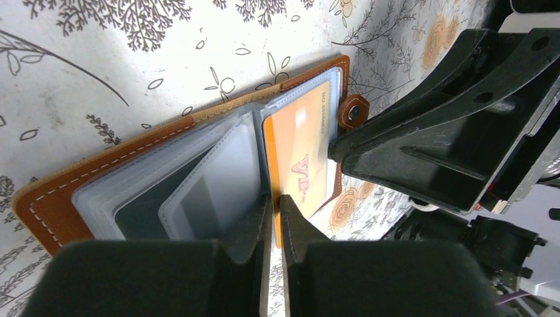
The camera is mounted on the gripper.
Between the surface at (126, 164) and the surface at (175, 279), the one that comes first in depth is the surface at (175, 279).
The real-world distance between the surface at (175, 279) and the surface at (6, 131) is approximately 7.6 centimeters.
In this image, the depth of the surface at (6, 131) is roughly 7.3 centimeters.
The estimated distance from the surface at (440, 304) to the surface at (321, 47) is 14.1 centimeters.
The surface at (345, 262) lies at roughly 3.2 centimeters from the camera.
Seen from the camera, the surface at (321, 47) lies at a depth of 14.8 centimeters.
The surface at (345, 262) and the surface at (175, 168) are 7.6 centimeters apart.
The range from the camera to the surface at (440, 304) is 2.9 centimeters.
